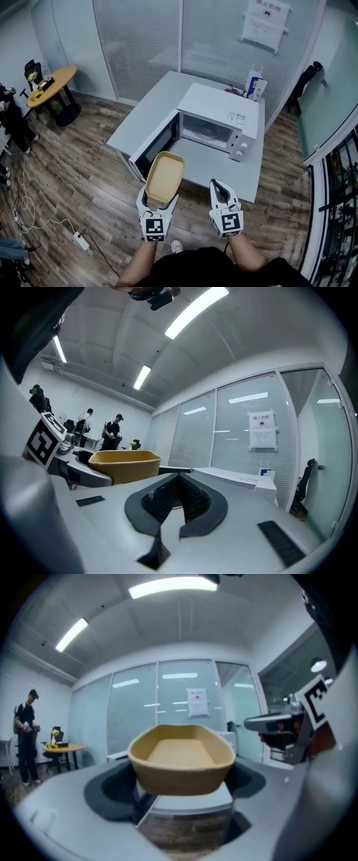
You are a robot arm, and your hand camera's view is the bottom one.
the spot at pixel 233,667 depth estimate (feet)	5
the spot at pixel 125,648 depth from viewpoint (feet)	5
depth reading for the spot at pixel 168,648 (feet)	5
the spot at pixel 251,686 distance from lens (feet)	5
